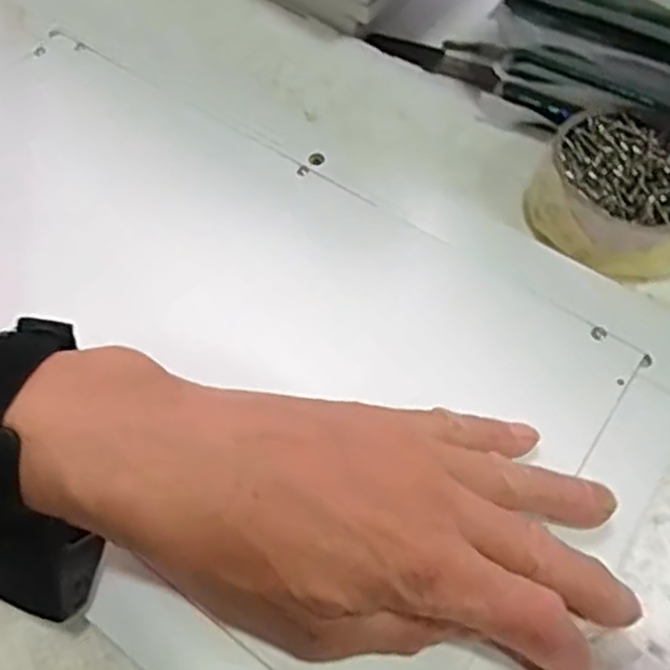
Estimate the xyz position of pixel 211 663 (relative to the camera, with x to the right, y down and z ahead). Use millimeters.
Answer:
(-44, 117, 267)

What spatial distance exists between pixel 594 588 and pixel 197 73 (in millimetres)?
353

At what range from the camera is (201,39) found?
0.462 metres

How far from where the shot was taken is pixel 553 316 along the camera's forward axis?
0.356 metres

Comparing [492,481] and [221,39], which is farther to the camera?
[221,39]

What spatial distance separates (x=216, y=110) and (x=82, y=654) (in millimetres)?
297

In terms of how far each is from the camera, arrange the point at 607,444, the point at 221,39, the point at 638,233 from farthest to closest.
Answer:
the point at 221,39, the point at 638,233, the point at 607,444

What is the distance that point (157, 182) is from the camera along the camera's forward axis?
0.415 m

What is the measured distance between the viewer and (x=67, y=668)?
0.278m

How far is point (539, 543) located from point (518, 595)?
0.026 meters

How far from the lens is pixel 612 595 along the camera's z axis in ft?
0.899

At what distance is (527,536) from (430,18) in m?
0.374

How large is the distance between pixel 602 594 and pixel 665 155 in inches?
8.70

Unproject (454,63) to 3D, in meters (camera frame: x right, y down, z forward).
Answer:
(0.076, -0.174, 0.478)

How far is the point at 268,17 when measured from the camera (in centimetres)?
48.9

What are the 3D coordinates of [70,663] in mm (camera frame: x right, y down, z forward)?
(-100, 124, 279)

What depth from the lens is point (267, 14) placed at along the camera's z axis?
0.490m

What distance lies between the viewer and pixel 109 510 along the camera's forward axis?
0.730 feet

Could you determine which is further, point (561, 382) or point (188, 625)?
point (561, 382)

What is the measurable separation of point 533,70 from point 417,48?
0.097m

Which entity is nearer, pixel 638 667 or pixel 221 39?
pixel 638 667

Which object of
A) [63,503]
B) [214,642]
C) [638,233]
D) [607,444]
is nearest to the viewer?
[63,503]

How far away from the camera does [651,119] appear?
39.0cm
